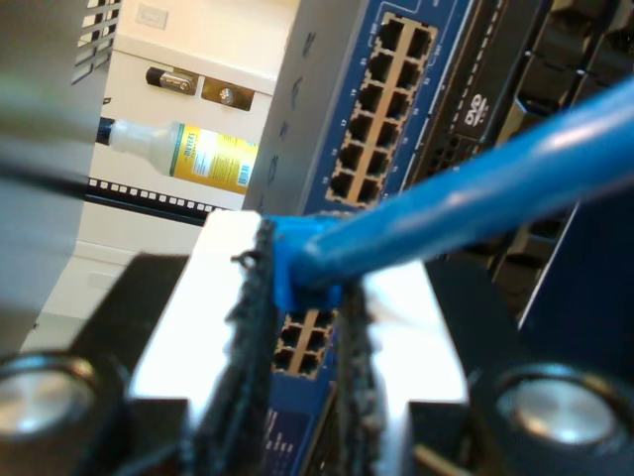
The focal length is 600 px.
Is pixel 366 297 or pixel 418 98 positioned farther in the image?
pixel 418 98

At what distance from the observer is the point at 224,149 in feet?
3.080

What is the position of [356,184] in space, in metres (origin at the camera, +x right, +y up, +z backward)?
(0.017, 0.027, -0.315)

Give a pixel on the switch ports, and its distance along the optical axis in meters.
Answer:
(381,110), 0.295 meters

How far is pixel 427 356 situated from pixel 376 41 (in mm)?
229

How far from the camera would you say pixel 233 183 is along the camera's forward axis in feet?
3.128

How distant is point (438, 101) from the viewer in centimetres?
28.9

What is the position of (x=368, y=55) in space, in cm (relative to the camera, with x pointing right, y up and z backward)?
(2.0, 8.3, -27.9)

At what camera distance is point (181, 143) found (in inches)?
36.17

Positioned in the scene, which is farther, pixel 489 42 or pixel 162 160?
pixel 162 160

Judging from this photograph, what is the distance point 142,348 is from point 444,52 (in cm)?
24.1

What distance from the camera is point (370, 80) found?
0.287 metres

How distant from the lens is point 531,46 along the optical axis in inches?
10.88

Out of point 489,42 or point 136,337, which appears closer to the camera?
point 136,337

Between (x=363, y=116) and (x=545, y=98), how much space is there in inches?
3.40

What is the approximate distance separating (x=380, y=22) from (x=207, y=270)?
0.212m

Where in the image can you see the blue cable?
(466, 193)

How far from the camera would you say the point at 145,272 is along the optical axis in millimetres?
86

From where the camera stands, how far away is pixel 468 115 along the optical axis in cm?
29.1
